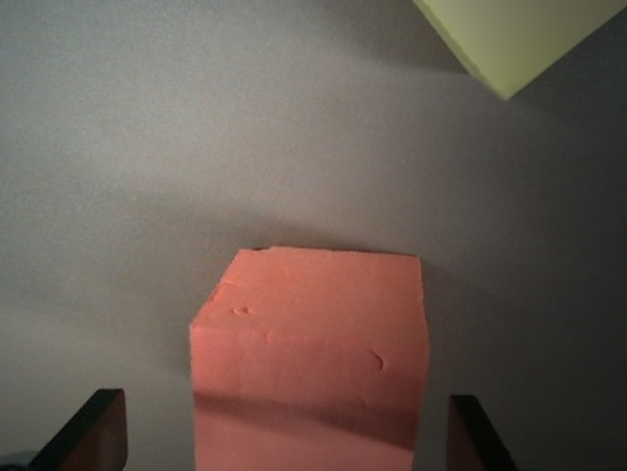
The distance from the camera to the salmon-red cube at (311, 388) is 14.3 cm.
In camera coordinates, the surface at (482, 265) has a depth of 18.6 cm.
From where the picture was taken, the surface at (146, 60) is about 17.8 cm away.
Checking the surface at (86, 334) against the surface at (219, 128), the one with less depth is the surface at (219, 128).
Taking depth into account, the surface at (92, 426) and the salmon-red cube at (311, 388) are 5.3 cm apart.
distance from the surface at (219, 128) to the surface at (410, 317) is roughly 8.8 cm
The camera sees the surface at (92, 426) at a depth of 13.2 cm.
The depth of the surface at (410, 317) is 15.0 cm.
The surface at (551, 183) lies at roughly 17.3 cm from the camera.
